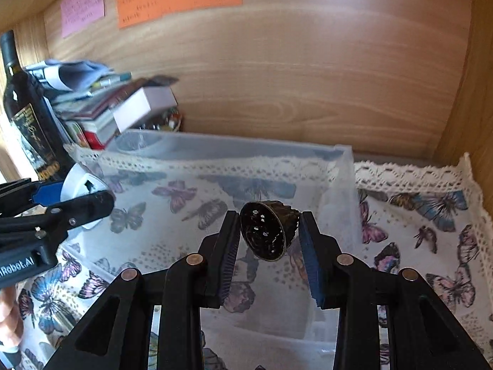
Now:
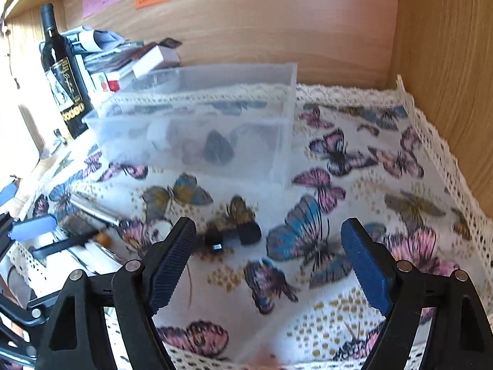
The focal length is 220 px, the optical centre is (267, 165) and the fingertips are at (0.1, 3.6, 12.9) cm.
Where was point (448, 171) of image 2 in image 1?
out of view
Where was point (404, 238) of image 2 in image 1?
out of view
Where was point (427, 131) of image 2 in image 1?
[490, 243]
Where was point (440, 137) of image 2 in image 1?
out of view
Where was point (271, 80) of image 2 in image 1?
[305, 158]
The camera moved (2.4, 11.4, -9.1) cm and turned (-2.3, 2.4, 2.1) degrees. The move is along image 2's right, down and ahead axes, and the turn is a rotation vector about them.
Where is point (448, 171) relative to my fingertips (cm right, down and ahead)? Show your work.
Match in image 1: out of view, so can't triangulate
Estimated depth ≈ 19.6 cm
Right of the camera ≈ 21.6 cm
Down from the camera ≈ 0.7 cm
From the fingertips = (right, down, depth) − fingertips = (21.6, 0.7, 19.6) − (0.1, 3.6, 12.9) = (21.5, -2.9, 6.7) cm
Would closing now pinch that exact spot? no
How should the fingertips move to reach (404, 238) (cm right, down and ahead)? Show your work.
Match in image 1: out of view, so can't triangulate
Estimated depth ≈ 14.6 cm
Right of the camera ≈ 11.1 cm
Down from the camera ≈ 5.9 cm
From the fingertips = (right, down, depth) − fingertips = (11.1, 5.9, 14.6) − (0.1, 3.6, 12.9) = (11.0, 2.3, 1.7) cm
Would closing now pinch that exact spot? no
